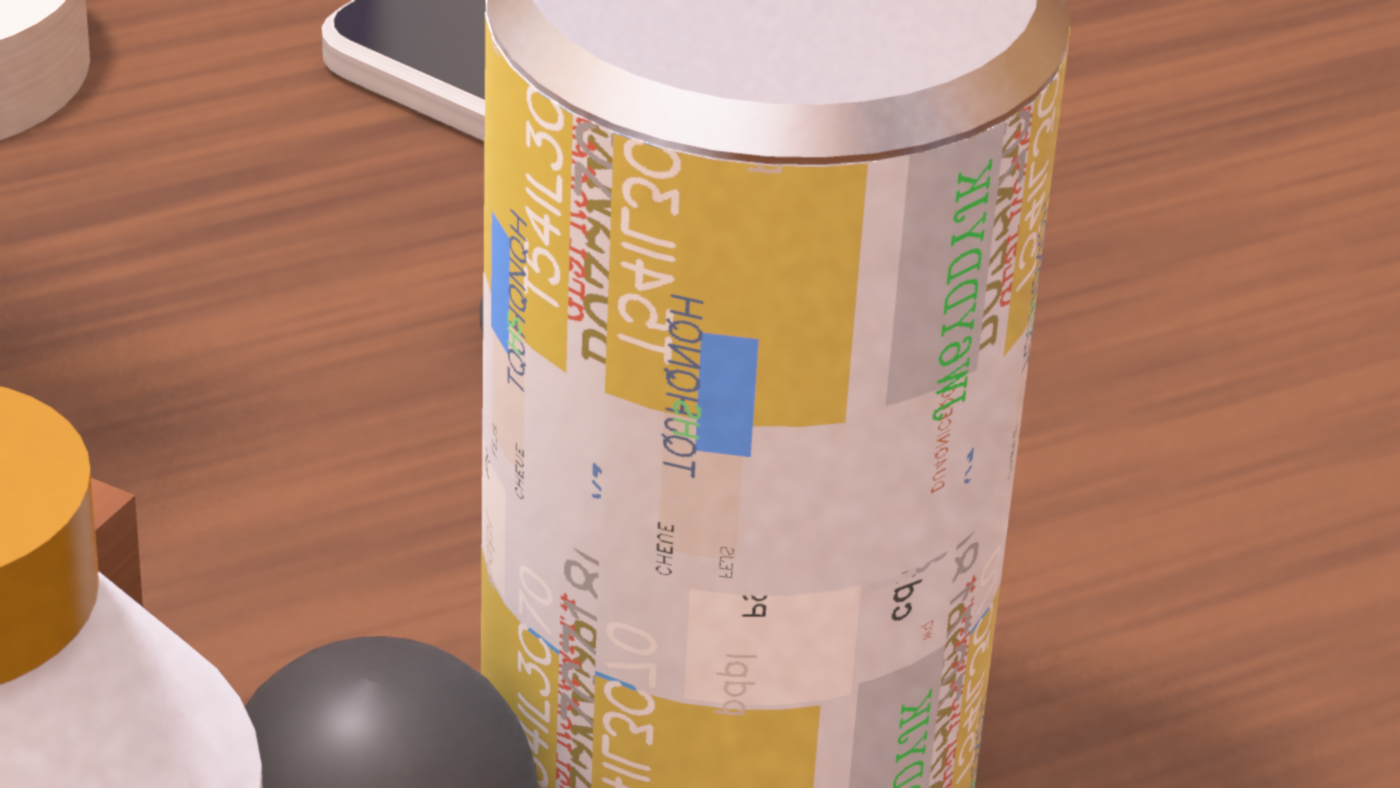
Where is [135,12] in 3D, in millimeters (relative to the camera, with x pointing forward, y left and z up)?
(602, 102, 69)

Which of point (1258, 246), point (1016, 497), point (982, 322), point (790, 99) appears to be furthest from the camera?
point (1258, 246)

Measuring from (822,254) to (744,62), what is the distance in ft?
0.07

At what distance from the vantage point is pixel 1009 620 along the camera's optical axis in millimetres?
476

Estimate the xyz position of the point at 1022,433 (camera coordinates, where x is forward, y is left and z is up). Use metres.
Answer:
(0.512, -0.049, -0.006)

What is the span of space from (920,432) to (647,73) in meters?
0.06

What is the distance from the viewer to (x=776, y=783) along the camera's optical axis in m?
0.41

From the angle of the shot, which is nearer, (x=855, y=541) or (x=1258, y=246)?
(x=855, y=541)

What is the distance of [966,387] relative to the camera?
0.38 m

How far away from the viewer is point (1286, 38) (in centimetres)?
61.3

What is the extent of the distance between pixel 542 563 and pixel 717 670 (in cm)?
2.5

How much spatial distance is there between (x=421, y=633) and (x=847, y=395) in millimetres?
116

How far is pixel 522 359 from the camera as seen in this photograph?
1.266ft

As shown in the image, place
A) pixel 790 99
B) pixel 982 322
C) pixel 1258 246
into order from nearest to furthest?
pixel 790 99, pixel 982 322, pixel 1258 246

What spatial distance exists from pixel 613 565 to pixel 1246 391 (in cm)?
16.5

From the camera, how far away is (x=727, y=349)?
0.37m

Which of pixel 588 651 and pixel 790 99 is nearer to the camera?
pixel 790 99

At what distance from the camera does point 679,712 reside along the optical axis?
1.309ft

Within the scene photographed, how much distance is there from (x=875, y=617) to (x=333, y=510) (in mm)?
122

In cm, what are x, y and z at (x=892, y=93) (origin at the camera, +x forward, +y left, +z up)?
(35.5, -2.0, 3.2)

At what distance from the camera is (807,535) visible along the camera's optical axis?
1.255 feet

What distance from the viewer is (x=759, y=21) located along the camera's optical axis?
0.37m
